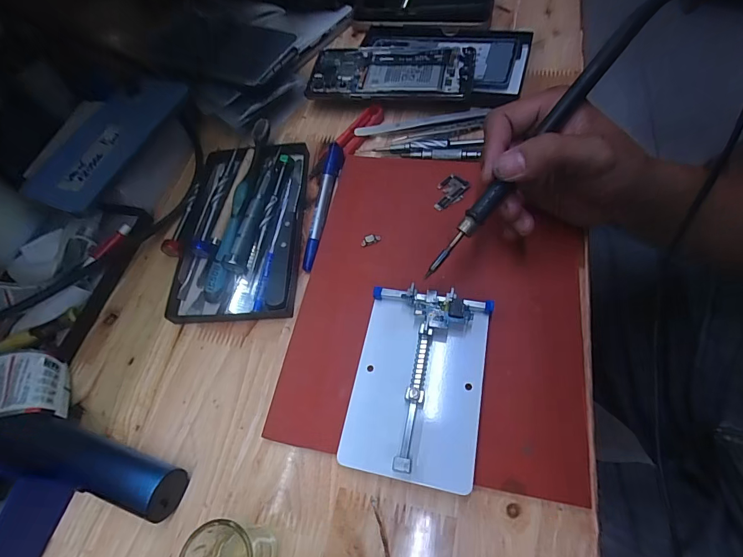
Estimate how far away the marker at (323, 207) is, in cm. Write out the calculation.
Edge pixels: (339, 145), (302, 269)
Actual size across the view: about 11.0 cm
Size in the image = sqrt((339 - 302)^2 + (269 - 145)^2) = 129 px
Focal length: about 390 px
Distance = focal length * actual size / size in the image = 390 * 11.0 / 129 = 33.3 cm
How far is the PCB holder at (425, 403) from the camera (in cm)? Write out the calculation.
Edge pixels: (451, 287), (407, 482)
Actual size across the view: about 12.7 cm
Size in the image = sqrt((451 - 407)^2 + (482 - 287)^2) = 200 px
Distance = focal length * actual size / size in the image = 390 * 12.7 / 200 = 24.8 cm
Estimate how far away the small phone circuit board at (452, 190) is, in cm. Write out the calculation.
Edge pixels: (460, 177), (437, 210)
Actual size across the view: about 3.4 cm
Size in the image = sqrt((460 - 437)^2 + (210 - 177)^2) = 40 px
Distance = focal length * actual size / size in the image = 390 * 3.4 / 40 = 33.1 cm
